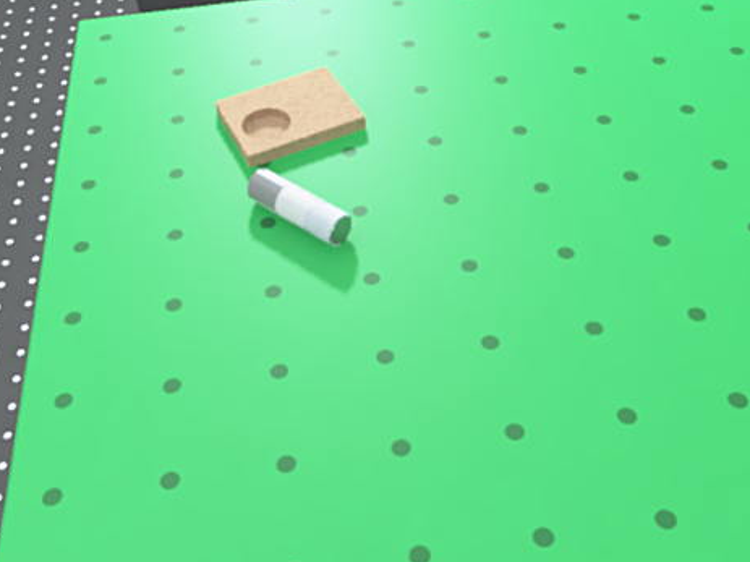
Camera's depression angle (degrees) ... 48
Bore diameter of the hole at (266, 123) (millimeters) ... 33
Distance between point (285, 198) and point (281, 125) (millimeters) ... 93
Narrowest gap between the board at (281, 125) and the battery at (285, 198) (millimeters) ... 24
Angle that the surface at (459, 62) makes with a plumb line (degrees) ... 90
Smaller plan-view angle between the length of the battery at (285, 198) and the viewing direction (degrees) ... 47
